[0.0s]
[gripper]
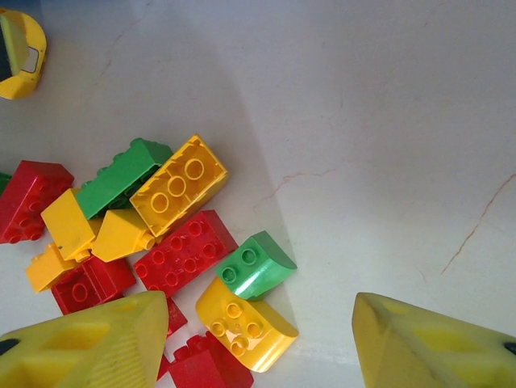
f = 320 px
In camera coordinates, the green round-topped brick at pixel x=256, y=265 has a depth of 6.9 inches.
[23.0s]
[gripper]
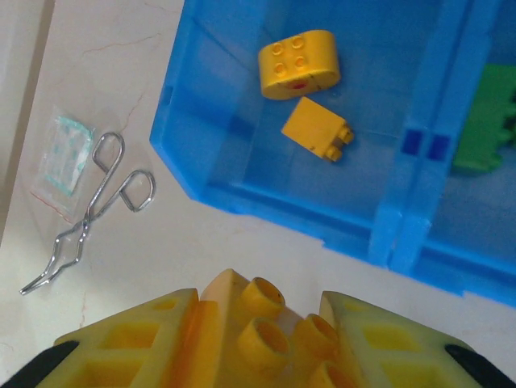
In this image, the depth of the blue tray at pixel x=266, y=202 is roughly 9.2 inches.
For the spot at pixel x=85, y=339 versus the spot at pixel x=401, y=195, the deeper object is the spot at pixel x=401, y=195.
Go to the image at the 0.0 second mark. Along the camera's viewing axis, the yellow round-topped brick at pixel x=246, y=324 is 7.3 inches out.
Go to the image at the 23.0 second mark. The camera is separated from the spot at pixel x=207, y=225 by 12.2 inches.
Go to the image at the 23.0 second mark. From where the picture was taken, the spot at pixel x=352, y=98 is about 9.9 inches away.
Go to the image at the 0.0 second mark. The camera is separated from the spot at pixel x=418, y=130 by 7.0 inches.
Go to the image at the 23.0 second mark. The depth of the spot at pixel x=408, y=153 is 5.3 inches.
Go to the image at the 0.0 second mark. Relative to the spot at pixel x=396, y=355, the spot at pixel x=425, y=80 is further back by 4.3 inches.
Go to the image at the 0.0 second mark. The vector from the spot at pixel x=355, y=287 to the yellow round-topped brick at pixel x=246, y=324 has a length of 2.7 inches.
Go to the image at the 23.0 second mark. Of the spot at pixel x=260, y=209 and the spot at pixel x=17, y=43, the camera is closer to the spot at pixel x=260, y=209.
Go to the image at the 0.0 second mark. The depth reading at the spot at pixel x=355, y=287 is 7.4 inches.
